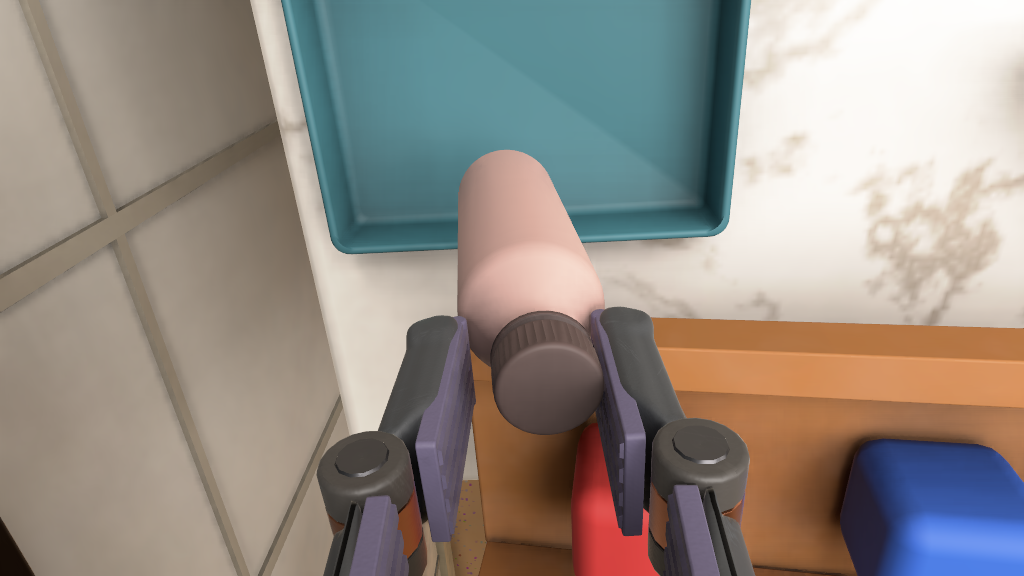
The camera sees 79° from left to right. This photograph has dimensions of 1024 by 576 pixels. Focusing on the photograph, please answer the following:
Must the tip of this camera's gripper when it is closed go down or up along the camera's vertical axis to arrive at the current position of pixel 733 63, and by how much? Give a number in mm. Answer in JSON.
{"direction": "up", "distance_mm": 113}

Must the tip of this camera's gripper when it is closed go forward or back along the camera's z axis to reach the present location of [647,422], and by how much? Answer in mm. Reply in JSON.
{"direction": "back", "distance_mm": 25}

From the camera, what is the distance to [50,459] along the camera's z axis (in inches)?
14.93

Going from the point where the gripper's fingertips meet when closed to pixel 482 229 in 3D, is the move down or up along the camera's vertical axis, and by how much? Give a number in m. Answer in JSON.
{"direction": "up", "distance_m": 0.038}

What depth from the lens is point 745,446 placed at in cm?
9.7

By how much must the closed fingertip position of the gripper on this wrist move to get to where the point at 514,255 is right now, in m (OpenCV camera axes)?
(-0.004, -0.030, 0.005)

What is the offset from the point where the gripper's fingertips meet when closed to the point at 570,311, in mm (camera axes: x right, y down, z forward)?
(9, -18, 1)

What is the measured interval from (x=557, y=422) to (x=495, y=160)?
116 millimetres

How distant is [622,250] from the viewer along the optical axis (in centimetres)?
31.9

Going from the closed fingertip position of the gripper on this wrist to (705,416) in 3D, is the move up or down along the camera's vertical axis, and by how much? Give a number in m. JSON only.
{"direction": "down", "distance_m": 0.029}

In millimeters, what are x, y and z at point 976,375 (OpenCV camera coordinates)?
(148, 28, 197)

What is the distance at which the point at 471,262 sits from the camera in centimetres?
14.9

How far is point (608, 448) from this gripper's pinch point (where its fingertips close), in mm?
22

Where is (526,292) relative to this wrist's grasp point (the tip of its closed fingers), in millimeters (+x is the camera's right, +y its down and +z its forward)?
(-1, -22, 0)

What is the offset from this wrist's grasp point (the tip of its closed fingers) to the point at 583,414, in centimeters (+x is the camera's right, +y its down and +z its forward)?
(1.0, 0.2, -1.2)

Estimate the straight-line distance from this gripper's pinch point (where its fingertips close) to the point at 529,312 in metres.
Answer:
0.018

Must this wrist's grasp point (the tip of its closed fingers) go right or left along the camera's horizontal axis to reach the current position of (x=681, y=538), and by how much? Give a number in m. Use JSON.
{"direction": "right", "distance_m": 0.019}

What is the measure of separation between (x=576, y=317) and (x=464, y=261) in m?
0.036

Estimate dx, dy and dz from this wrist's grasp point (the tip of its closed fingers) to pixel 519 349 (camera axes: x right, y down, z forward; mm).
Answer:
(-3, -11, -18)

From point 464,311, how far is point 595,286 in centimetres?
3.1
